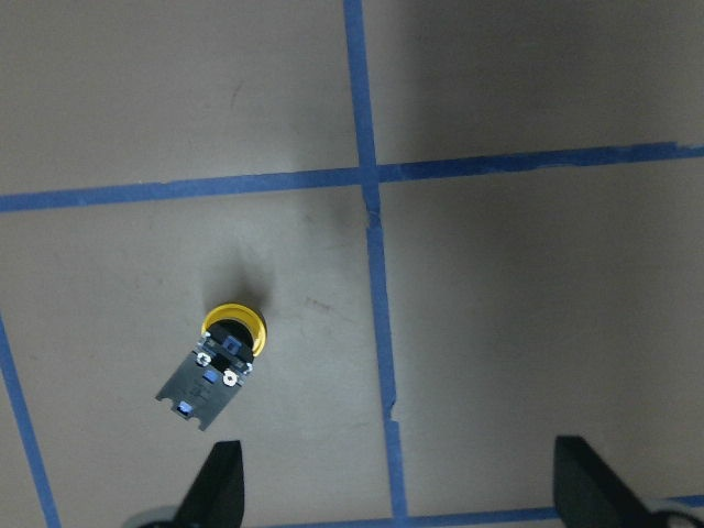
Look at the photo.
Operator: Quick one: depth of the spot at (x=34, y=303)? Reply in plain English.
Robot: The spot at (x=34, y=303) appears at a camera distance of 0.314 meters.
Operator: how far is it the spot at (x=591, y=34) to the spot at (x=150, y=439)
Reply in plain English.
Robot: A string stretched from the spot at (x=591, y=34) to the spot at (x=150, y=439) would measure 0.362 meters.
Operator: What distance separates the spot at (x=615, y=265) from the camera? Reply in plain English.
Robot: The camera is separated from the spot at (x=615, y=265) by 0.307 meters.
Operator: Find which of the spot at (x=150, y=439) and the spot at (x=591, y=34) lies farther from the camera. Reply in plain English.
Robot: Between the spot at (x=150, y=439) and the spot at (x=591, y=34), the greater distance from the camera belongs to the spot at (x=150, y=439).
